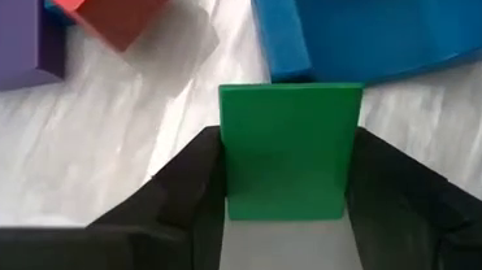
Would the green block near <289, 151> be too wide for fingers opened to 1 cm? Return JSON.
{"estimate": true}
Taking the green block near <289, 151> as the fixed target, in which direction, right or left, must the curved blue block near <412, 8> travel within the frame? Return JSON.
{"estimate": "left"}
To be placed on the green block near <289, 151>, does the curved blue block near <412, 8> have to go down or up in the frame? Return JSON.
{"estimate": "down"}
